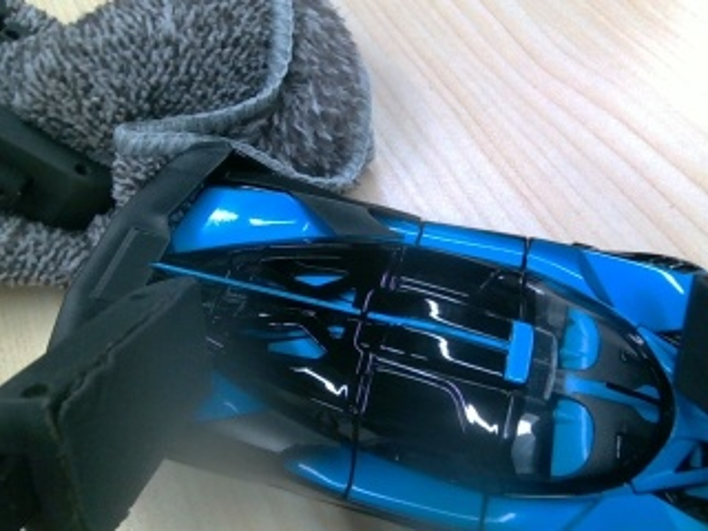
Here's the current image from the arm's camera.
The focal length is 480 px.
(1) What depth does the camera see the glossy blue-and-black toy car at (425, 375) at?
[A] 8.5 cm [B] 5.8 cm
Solution: A
(2) depth from camera for pixel (89, 302)
[A] 9.6 cm [B] 15.7 cm
Solution: A
(3) Compute the depth of pixel (131, 94) in camera coordinates.
[A] 23.8 cm [B] 5.5 cm [C] 49.5 cm [D] 11.5 cm
Solution: D
